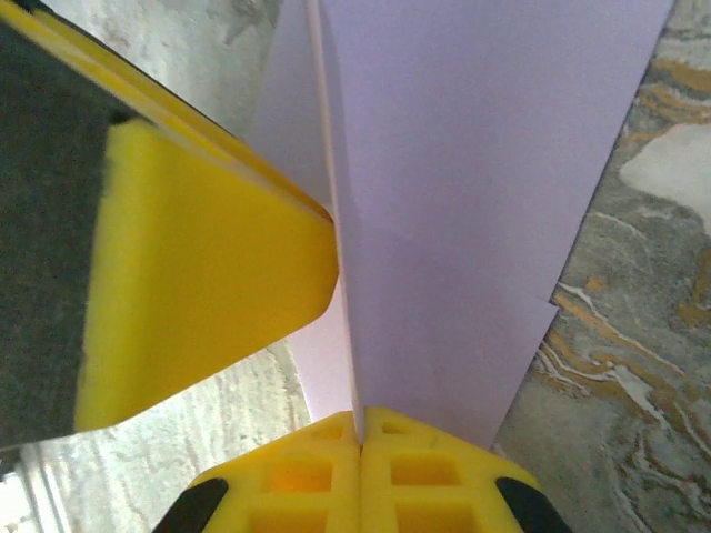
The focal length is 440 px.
- which is nearer, the spot at 391,97 or the spot at 281,302
= spot at 281,302
- Where along the depth axis is the spot at 512,325, counting from the camera? I need it in centimetres. A rough figure will do. Digits only.
= 9
- Report the depth difference of the spot at 282,418 with respect to the spot at 263,215. I need it in centimetres. A rough figure will do. Digits only.
= 7
